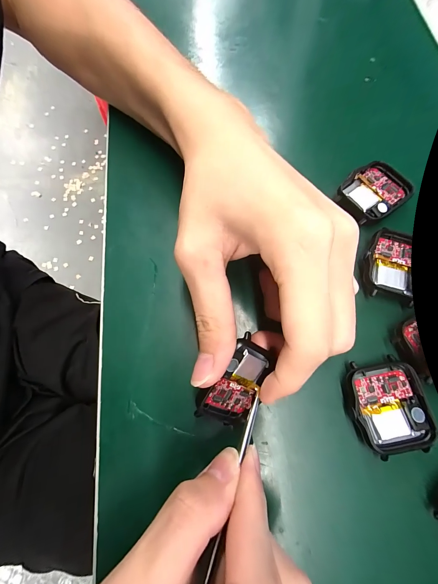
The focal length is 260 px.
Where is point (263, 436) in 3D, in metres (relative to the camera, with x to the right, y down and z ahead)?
(0.025, 0.081, 0.143)

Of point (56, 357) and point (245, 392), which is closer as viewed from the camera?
point (245, 392)

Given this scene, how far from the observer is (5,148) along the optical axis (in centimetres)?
119.5

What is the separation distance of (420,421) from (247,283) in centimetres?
11.8

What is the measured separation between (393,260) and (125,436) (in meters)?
0.20

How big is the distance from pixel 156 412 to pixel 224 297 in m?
0.08

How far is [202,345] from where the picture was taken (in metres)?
0.12

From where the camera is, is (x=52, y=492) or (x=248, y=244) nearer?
(x=248, y=244)

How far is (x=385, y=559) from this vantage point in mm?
127

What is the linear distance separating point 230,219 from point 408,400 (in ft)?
0.45

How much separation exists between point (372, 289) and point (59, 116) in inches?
64.13

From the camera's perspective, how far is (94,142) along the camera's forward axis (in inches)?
45.32

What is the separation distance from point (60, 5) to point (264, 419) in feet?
1.00

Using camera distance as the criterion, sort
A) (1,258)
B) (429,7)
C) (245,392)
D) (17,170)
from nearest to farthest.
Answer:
(245,392) → (429,7) → (1,258) → (17,170)

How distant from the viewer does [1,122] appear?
1260 mm

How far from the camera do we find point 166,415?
149 mm

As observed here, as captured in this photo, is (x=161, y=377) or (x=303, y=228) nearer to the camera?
(x=303, y=228)

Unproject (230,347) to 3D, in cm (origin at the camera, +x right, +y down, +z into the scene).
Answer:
(0.5, 2.6, 12.0)

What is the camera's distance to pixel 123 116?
206 millimetres

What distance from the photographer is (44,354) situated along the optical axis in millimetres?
297

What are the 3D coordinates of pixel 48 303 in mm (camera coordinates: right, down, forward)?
(-216, 15, 324)

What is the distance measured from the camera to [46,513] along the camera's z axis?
0.889 ft

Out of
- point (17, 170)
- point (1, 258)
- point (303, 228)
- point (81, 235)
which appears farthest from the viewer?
point (17, 170)
